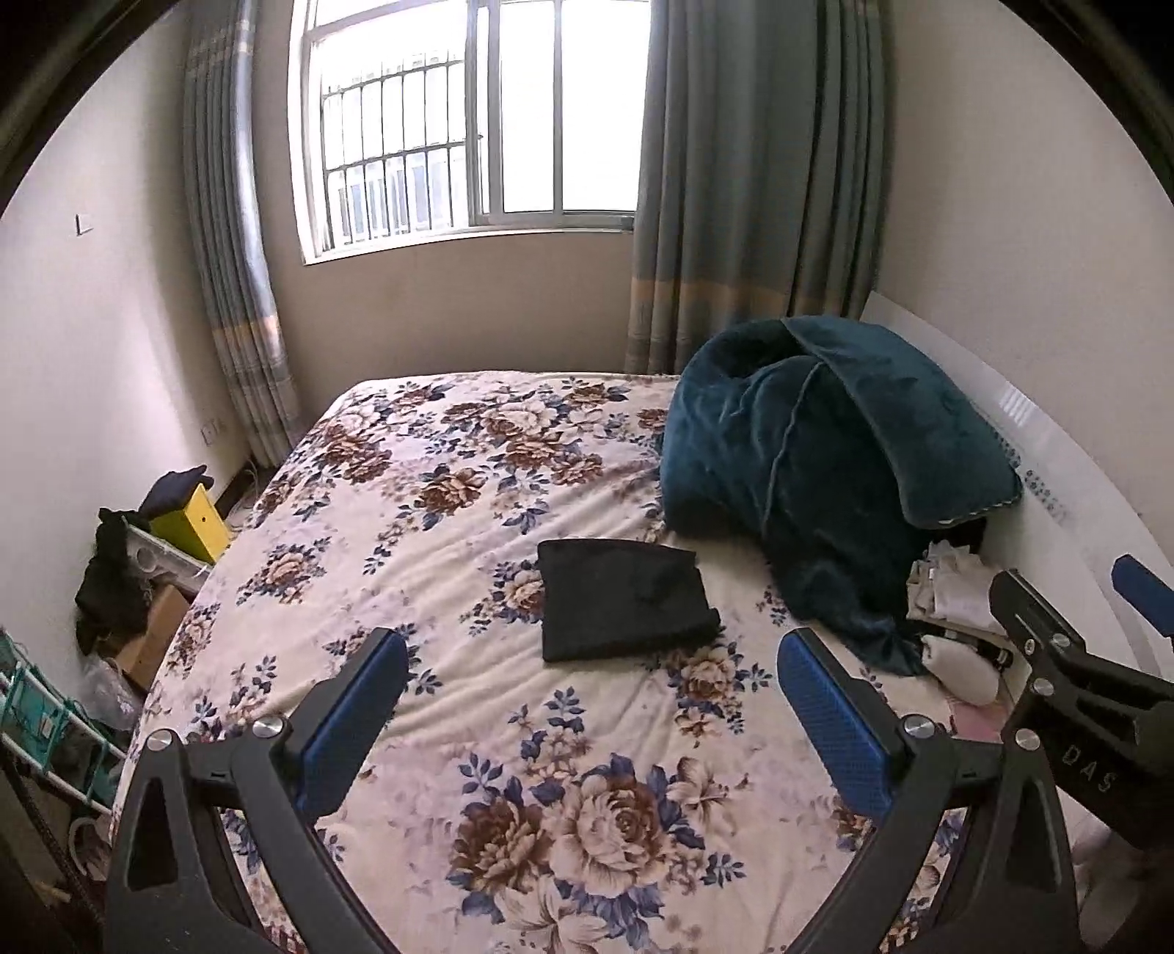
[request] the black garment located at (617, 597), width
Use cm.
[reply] Roughly 32.0 cm.
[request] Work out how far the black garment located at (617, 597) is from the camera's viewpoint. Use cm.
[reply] I'd say 86.7 cm.
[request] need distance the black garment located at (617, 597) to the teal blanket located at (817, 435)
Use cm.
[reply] The distance is about 59.0 cm.
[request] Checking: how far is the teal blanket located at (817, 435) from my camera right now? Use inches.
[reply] 37.6 in from the camera.
